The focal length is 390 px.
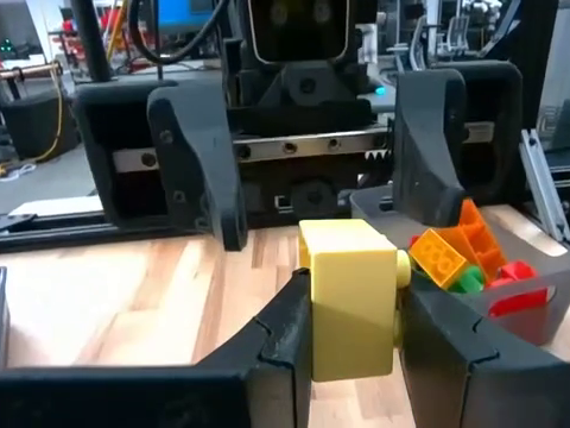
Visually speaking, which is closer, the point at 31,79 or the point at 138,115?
the point at 138,115

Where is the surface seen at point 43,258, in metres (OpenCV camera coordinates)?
(-0.302, 0.056, 0.509)

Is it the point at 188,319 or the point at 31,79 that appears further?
the point at 31,79

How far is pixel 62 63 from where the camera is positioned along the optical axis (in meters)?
4.976

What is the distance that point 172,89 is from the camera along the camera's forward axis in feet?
0.473

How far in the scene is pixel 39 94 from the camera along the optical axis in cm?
432.5

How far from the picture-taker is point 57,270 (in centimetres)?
48.2

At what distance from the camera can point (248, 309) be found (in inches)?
14.96

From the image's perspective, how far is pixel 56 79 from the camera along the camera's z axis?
456.4 cm

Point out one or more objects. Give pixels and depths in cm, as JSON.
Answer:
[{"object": "yellow brick", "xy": [350, 296], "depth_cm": 8.8}]

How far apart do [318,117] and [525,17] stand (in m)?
0.409

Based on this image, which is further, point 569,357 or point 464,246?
point 464,246

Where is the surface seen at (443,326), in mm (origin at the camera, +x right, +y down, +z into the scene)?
(30, 21, 69)

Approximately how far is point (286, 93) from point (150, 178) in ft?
0.234

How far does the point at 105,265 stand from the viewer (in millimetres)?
480

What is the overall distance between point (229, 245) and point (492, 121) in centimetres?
13.8

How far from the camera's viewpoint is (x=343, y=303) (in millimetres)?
88

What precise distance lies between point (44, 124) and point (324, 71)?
464.9cm
